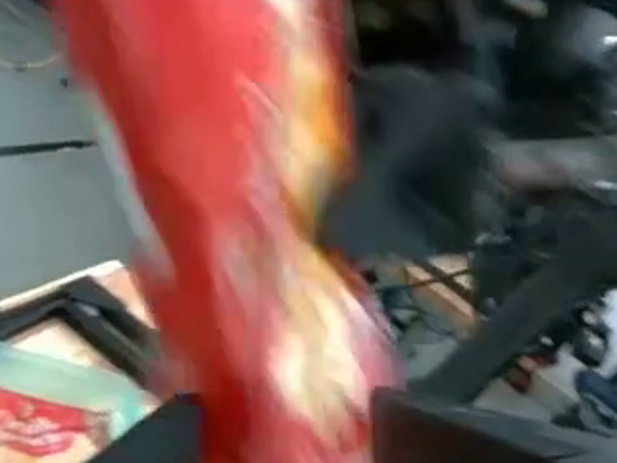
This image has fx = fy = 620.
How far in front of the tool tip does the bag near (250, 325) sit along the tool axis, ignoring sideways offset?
0.015 meters

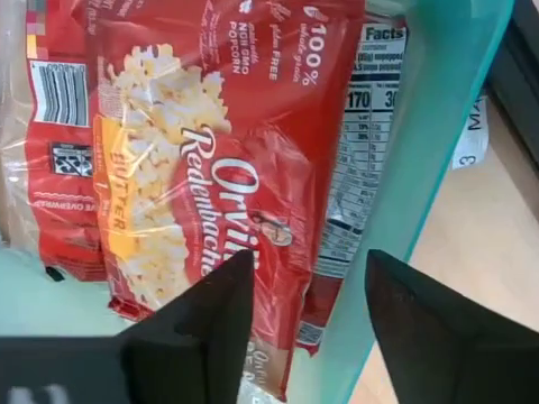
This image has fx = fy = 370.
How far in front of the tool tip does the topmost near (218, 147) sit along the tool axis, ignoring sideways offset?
0.026 meters

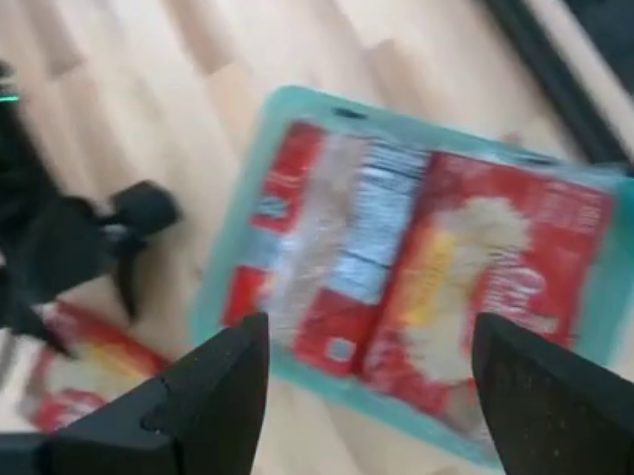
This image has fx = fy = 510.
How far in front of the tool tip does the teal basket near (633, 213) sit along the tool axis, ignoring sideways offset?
0.199 meters

